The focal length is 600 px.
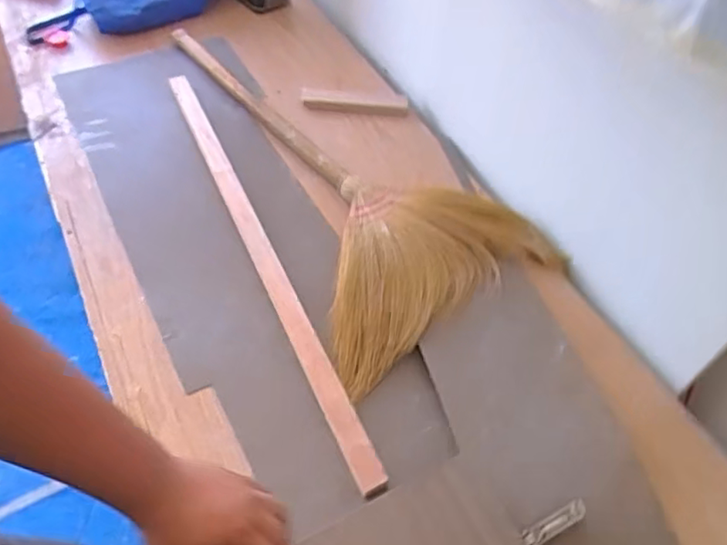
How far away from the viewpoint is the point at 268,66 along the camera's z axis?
1.22 metres

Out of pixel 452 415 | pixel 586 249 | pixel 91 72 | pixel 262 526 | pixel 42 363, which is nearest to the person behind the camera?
pixel 42 363

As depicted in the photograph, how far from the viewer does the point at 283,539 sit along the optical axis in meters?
0.50

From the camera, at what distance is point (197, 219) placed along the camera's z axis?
0.92 m

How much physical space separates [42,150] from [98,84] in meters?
0.20

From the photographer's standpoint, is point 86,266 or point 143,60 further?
point 143,60

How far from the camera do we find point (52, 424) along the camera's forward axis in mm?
415

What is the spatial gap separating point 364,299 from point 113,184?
1.667 ft

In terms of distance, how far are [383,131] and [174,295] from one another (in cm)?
44.6

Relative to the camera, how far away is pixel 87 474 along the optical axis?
427 mm

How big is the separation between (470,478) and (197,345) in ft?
1.21

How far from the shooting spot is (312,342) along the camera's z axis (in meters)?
0.74

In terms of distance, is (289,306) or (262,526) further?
(289,306)

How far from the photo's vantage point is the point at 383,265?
787mm

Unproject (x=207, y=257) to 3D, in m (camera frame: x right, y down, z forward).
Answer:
(-0.226, -0.022, 0.869)

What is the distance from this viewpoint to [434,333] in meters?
0.75

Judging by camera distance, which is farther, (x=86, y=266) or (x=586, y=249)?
(x=586, y=249)

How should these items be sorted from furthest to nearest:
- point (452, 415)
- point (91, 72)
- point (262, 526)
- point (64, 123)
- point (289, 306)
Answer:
1. point (91, 72)
2. point (64, 123)
3. point (289, 306)
4. point (452, 415)
5. point (262, 526)

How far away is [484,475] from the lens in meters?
0.62

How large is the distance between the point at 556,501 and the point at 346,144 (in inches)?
24.92

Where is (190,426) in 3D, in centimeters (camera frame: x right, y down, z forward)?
(-20.0, 17.7, 68.9)

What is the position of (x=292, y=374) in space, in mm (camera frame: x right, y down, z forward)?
(-85, 122, 722)

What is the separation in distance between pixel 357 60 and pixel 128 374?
0.78m
